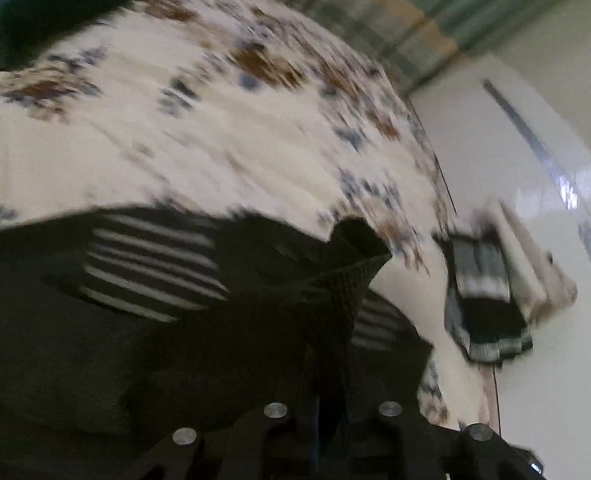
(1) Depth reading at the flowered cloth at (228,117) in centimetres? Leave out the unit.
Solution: 39.0
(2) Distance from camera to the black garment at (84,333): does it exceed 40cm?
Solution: No
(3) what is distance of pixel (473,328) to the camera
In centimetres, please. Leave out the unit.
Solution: 41.4
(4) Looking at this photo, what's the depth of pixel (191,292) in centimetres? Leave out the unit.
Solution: 25.4
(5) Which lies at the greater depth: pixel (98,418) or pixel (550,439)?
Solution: pixel (550,439)
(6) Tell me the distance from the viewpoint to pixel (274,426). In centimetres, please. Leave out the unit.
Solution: 6.5
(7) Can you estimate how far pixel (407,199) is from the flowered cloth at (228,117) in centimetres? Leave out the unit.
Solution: 36.0
